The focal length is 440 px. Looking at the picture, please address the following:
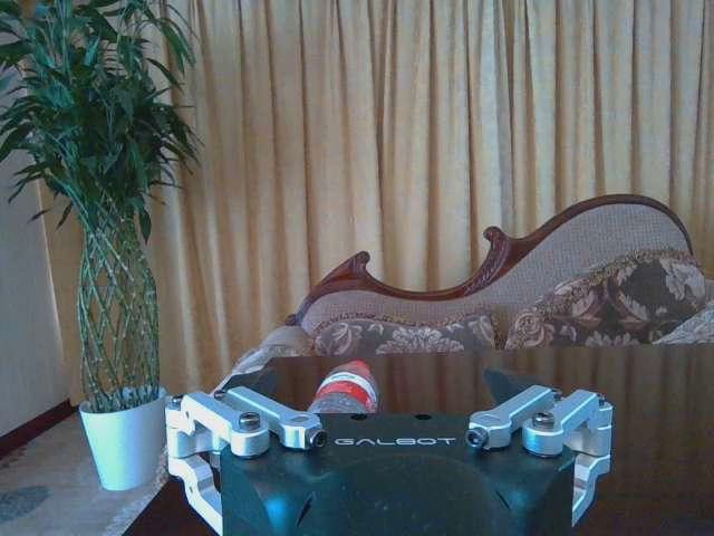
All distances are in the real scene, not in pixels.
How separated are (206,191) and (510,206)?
163.7 centimetres

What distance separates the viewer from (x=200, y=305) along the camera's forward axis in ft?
8.046

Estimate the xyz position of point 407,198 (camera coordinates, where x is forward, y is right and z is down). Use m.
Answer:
(2.369, 0.258, -0.409)

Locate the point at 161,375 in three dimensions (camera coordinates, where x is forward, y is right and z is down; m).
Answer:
(2.502, -1.138, 0.582)

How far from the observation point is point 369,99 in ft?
7.531

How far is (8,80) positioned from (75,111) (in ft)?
0.646

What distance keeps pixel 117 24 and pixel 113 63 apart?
247 millimetres

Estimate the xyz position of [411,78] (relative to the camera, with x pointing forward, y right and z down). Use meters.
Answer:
(2.302, 0.269, -1.027)

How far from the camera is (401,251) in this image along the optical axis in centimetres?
240.9

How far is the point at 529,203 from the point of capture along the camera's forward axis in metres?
2.356

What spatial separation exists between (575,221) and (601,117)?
86.7 centimetres

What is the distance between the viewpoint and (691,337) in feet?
4.361

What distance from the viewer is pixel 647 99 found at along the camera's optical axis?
7.417 ft

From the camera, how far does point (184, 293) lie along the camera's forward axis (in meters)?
2.427

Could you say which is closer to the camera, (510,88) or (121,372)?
(121,372)

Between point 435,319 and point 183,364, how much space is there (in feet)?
5.029

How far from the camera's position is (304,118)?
7.671 ft

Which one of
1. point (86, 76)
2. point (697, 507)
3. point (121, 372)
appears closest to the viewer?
point (697, 507)

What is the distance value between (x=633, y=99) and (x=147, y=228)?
8.175 ft

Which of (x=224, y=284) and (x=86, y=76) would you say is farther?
(x=224, y=284)

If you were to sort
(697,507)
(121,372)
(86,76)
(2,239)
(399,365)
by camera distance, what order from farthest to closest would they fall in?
(2,239) → (121,372) → (86,76) → (399,365) → (697,507)

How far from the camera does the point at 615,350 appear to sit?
0.647 meters

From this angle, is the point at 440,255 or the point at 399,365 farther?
the point at 440,255
